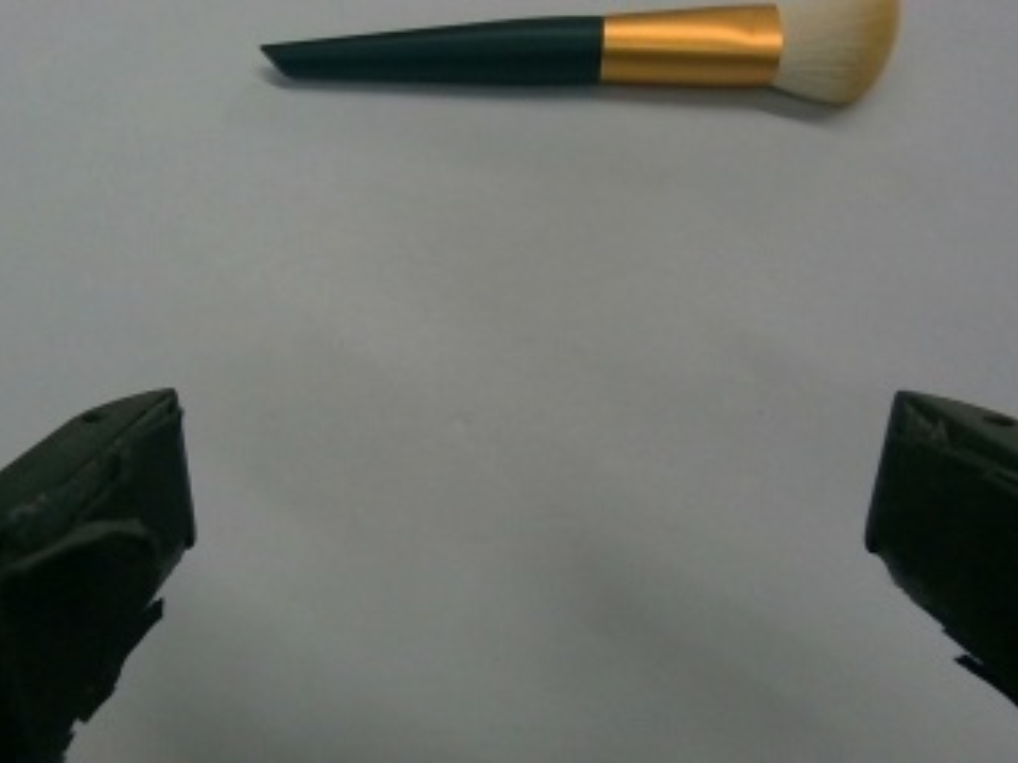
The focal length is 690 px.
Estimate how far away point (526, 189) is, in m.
0.185
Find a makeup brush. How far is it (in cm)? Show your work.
Location: (806, 49)
Opposite edges: (265, 52), (889, 52)
Apparent span = 889 - 265 = 624 px
Actual span ≈ 16.8 cm
Distance from the camera = focal length * actual span / apparent span = 690 * 16.8 / 624 = 18.6 cm
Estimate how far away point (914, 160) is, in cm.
18.0
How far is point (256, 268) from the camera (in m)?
0.181
